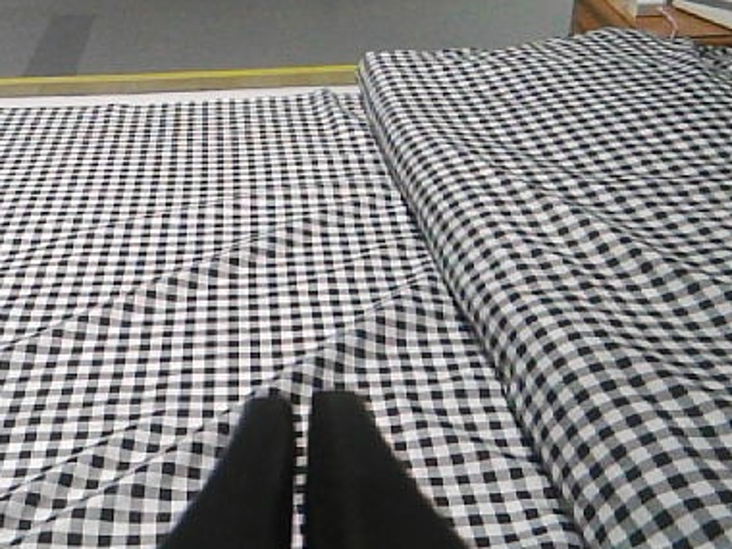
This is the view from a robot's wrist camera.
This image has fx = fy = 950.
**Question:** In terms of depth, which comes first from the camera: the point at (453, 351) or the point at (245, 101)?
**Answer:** the point at (453, 351)

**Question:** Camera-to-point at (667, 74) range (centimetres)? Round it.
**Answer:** 125 centimetres

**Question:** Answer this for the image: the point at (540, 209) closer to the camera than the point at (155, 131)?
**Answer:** yes

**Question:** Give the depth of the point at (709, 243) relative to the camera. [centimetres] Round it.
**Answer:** 89 centimetres

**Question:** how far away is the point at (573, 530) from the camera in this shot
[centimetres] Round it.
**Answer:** 70 centimetres

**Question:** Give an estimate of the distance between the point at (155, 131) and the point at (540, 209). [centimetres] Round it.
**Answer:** 61 centimetres

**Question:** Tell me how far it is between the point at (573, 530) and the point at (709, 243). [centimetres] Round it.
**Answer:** 33 centimetres

